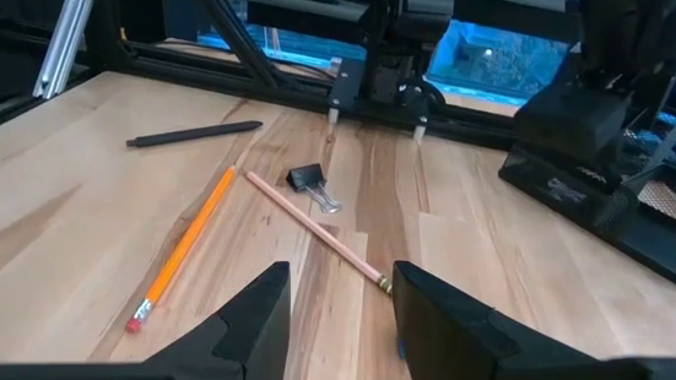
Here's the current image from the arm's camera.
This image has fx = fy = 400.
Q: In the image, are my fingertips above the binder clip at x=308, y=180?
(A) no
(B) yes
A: A
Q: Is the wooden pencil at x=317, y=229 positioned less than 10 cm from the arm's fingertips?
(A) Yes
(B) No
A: B
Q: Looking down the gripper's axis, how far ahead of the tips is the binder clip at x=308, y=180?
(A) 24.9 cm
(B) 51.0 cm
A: A
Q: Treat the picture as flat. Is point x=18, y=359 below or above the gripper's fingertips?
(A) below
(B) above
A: A
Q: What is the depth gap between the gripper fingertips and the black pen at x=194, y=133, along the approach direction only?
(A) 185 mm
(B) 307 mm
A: B
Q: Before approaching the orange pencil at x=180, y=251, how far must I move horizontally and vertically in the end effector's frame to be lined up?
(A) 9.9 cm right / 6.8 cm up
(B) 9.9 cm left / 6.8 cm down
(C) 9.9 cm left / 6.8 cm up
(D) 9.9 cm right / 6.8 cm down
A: B
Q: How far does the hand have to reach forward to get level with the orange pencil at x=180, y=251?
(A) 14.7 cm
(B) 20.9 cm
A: A
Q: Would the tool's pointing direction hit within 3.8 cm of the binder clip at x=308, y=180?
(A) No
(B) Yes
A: A
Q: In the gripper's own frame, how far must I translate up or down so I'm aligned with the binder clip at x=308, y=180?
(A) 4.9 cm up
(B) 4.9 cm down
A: B
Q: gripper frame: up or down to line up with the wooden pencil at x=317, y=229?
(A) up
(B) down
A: B
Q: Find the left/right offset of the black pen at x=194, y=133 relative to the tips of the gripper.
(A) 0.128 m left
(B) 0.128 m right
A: A
